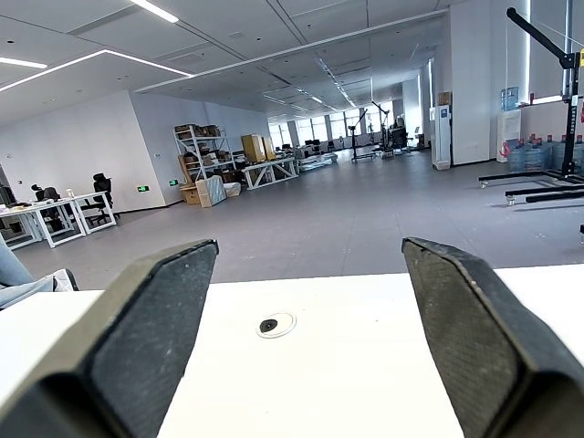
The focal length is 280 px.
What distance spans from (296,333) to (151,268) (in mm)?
332

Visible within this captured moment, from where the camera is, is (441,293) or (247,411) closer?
(441,293)

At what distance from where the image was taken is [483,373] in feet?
0.19

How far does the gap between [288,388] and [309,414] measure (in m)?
0.04

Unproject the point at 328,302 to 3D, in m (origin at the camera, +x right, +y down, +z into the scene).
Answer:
(0.042, 0.108, 0.426)

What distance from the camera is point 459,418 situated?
0.07m

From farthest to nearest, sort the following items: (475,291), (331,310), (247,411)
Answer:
(331,310)
(247,411)
(475,291)

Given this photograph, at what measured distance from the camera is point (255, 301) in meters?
0.47

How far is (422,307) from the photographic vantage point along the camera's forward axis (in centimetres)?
8.8

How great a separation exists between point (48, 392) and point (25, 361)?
1.842 ft

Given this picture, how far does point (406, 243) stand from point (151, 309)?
8.2 cm

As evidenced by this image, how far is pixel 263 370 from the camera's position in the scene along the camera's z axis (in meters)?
0.32

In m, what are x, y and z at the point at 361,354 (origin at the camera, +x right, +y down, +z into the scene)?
(0.069, 0.140, 0.319)

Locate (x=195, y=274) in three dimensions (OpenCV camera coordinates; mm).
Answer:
(-32, 13, 84)

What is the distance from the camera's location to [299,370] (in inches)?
12.24

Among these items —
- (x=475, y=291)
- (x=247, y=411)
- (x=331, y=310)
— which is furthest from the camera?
(x=331, y=310)

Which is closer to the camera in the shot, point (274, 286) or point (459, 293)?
point (459, 293)

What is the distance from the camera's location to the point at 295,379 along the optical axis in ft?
0.99

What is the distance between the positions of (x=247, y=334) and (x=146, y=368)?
0.35 metres

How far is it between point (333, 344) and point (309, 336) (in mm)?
36

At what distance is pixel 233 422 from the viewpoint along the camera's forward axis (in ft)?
0.87

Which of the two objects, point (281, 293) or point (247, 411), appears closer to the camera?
point (247, 411)

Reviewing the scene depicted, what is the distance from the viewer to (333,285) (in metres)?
0.47
